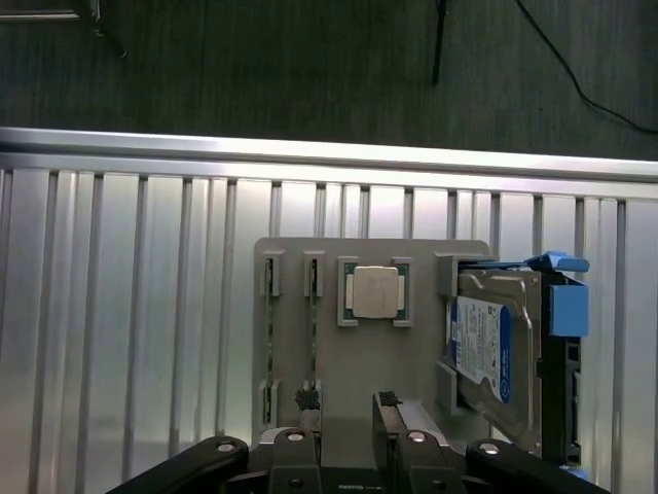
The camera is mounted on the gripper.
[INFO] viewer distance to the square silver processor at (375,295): 0.341 metres
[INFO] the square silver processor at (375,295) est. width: 0.039 metres
